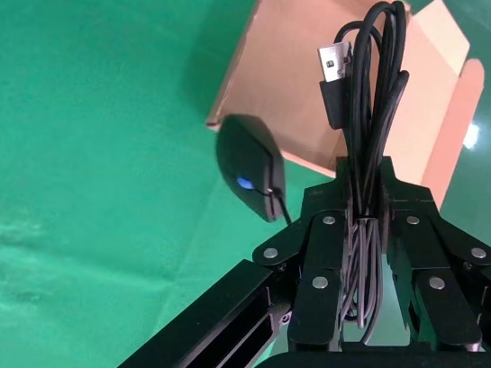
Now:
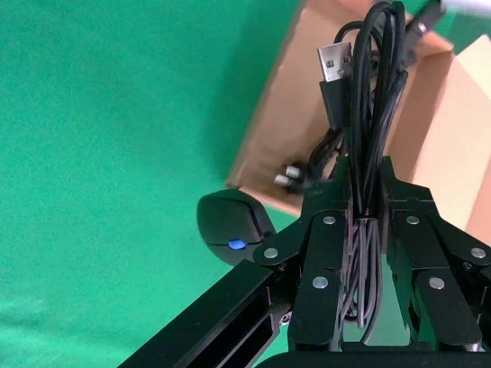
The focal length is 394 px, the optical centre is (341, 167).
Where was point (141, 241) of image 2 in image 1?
[128, 179]
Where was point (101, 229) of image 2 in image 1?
[92, 166]
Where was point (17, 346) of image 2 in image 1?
[16, 266]
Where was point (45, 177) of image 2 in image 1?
[42, 115]
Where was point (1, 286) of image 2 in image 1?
[1, 211]
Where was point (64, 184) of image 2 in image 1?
[59, 123]
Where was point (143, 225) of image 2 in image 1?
[130, 165]
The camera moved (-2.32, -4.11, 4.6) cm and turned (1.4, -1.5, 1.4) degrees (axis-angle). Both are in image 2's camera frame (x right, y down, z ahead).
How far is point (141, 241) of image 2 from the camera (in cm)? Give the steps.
In image 1: (128, 179)
Lens distortion: small
Corrected for the turn = (128, 179) rotated by (-1.4, 1.5, -1.4) degrees = (141, 193)
Parallax in y = 193 - 241 = -48 px
Pixels from centre = 193 - 167 = 26 px
Depth = (focal length * move down - pixels from centre * move ahead) / parallax = (394 * (-4.11) - 26 * 4.6) / (-48) = (-1619.34 - 119.6) / (-48) = -1738.94 / (-48) = 36.2 cm
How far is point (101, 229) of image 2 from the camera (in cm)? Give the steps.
In image 1: (92, 166)
Lens distortion: small
Corrected for the turn = (92, 166) rotated by (-1.4, 1.5, -1.4) degrees = (106, 181)
Parallax in y = 181 - 229 = -48 px
Pixels from centre = 181 - 167 = 14 px
Depth = (focal length * move down - pixels from centre * move ahead) / parallax = (394 * (-4.11) - 14 * 4.6) / (-48) = (-1619.34 - 64.4) / (-48) = -1683.74 / (-48) = 35.1 cm
